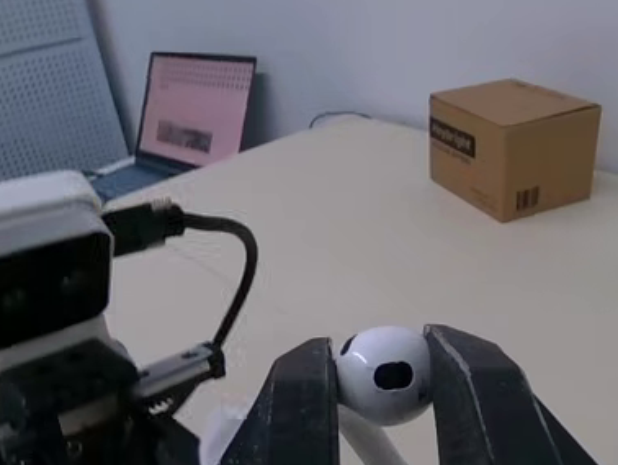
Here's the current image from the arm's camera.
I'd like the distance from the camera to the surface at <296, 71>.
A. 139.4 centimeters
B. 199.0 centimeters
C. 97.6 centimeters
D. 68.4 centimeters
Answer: C. 97.6 centimeters
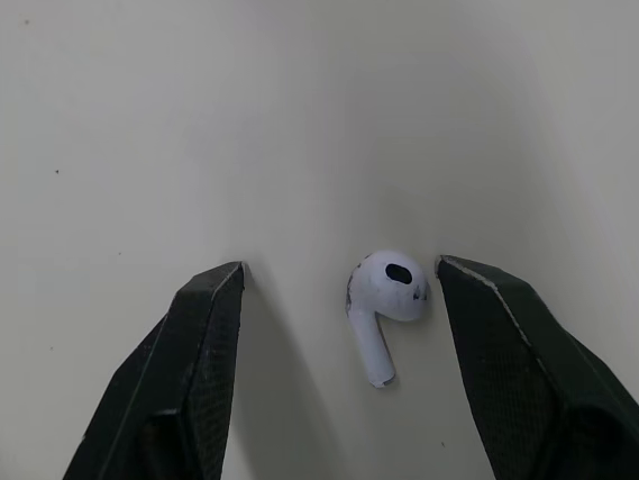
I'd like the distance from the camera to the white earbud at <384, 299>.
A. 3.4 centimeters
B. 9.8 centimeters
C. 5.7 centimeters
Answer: B. 9.8 centimeters
